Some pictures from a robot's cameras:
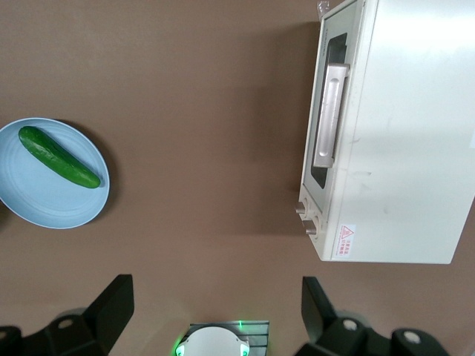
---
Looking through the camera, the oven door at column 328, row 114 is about 0.368 m away.
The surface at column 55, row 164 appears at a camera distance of 0.521 m.
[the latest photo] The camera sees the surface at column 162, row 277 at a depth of 0.667 m.
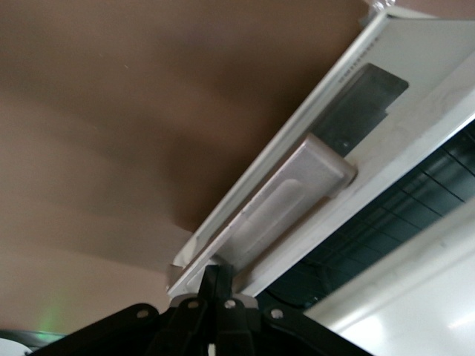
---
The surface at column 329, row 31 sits 0.254 m from the camera.
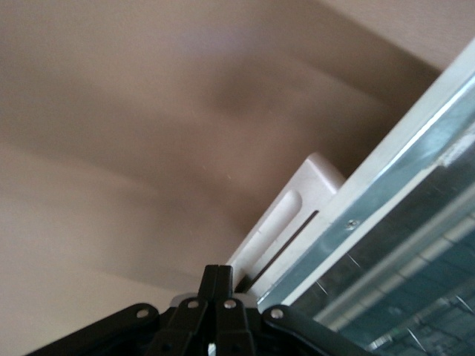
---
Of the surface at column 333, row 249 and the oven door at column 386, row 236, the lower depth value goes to the surface at column 333, row 249.
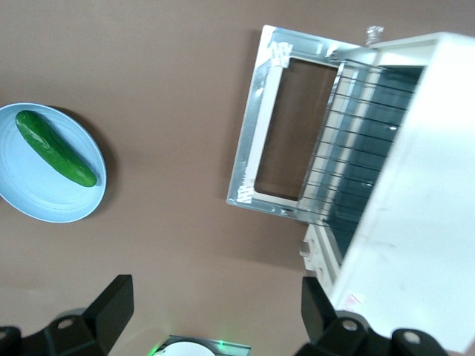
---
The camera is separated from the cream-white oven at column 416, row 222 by 0.311 m.
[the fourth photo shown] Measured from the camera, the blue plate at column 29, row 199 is 0.545 m away.
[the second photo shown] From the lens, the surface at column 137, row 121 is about 0.284 m away.
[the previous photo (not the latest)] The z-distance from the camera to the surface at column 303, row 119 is 0.211 m.
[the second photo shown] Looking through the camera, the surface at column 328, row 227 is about 0.178 m away.
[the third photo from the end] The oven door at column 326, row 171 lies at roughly 0.172 m from the camera.
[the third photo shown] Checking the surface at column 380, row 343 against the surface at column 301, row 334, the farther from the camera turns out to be the surface at column 380, row 343.
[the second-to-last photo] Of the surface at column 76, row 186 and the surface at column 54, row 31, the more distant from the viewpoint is the surface at column 76, row 186.
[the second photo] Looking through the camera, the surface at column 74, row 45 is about 0.234 m away.
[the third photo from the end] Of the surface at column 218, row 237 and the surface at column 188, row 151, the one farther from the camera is the surface at column 188, row 151.
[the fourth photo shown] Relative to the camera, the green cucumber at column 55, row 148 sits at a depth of 0.481 m.
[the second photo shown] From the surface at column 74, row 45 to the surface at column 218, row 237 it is 0.198 m.
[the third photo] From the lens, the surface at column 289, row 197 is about 0.170 m away.
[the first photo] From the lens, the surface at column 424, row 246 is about 0.422 m away.
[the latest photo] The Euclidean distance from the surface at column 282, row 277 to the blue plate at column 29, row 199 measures 0.529 m.
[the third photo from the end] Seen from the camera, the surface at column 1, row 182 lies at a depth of 0.307 m.
